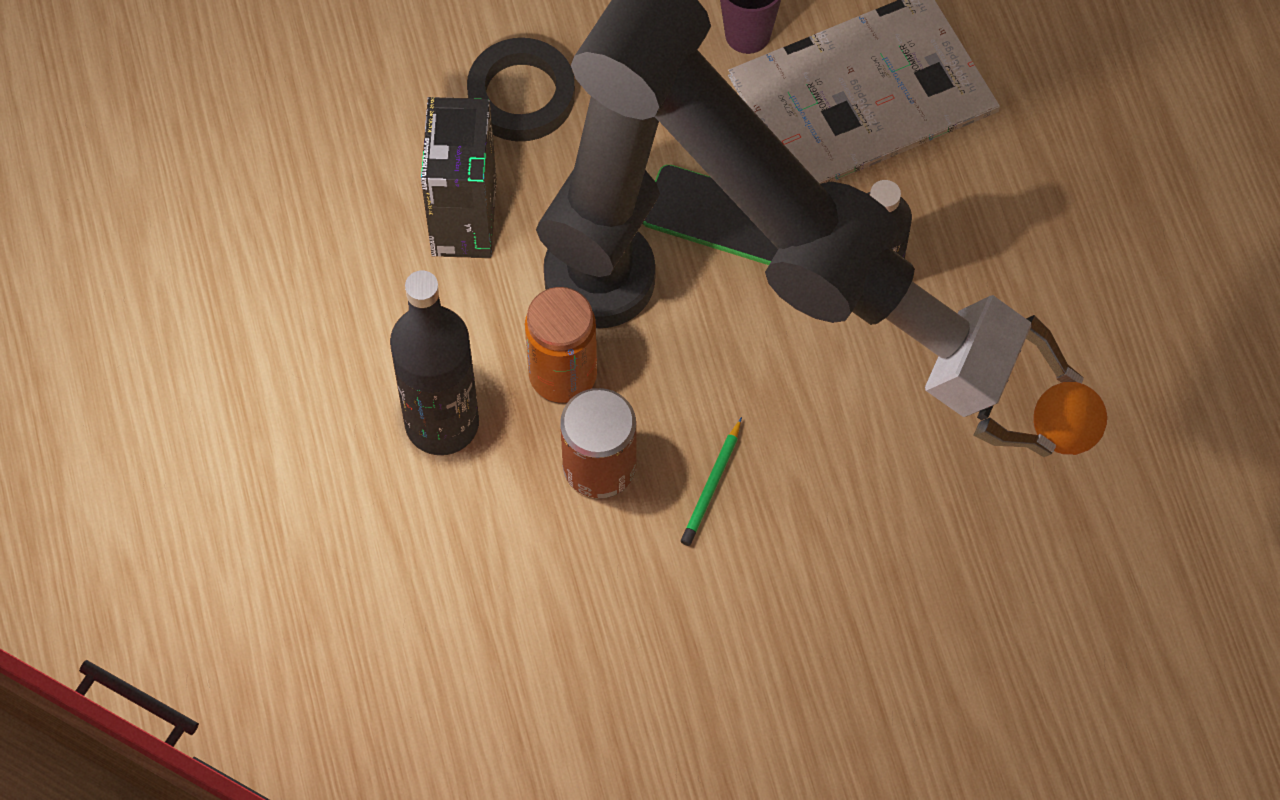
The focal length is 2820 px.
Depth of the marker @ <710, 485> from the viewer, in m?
Roughly 2.82 m.
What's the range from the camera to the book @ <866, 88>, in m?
Roughly 3.01 m.
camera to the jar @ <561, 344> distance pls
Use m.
Roughly 2.75 m.
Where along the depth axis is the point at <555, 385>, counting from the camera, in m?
Roughly 2.83 m.
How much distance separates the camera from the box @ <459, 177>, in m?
Roughly 2.79 m.
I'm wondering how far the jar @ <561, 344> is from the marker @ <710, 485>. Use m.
Roughly 0.21 m.
